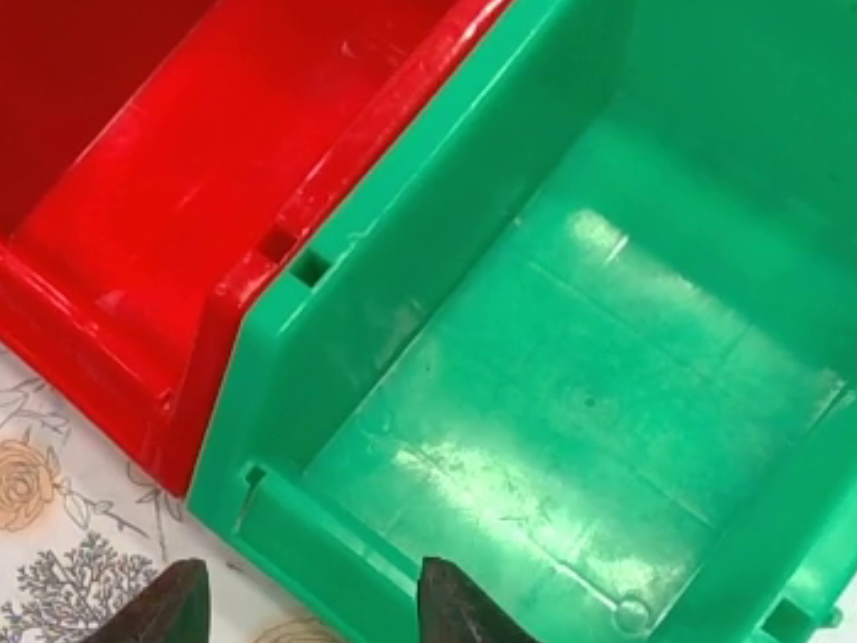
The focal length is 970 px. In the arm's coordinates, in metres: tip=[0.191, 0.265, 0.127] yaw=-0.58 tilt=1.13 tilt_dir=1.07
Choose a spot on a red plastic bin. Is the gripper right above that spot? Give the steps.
Red plastic bin: at (153, 67)
Where the gripper would land: (368, 623)
Offset right in the image ≈ -0.069 m
Offset up in the image ≈ 0.175 m
Image right, in the arm's axes = (cos(yaw), sin(yaw)) = (cos(-0.58), sin(-0.58)) = (0.836, -0.548)
Image up, in the arm's axes = (-sin(yaw), cos(yaw)) = (0.548, 0.836)
Move = offset right × image right + offset up × image up = -0.069 × (0.836, -0.548) + 0.175 × (0.548, 0.836) = (0.038, 0.184) m
New position = tip + move = (0.191, 0.265) + (0.038, 0.184) = (0.229, 0.449) m
Distance to move = √(0.038² + 0.184²) = 0.188 m
Lined up (within 0.02 m)? 0.188 ≥ 0.02, so no
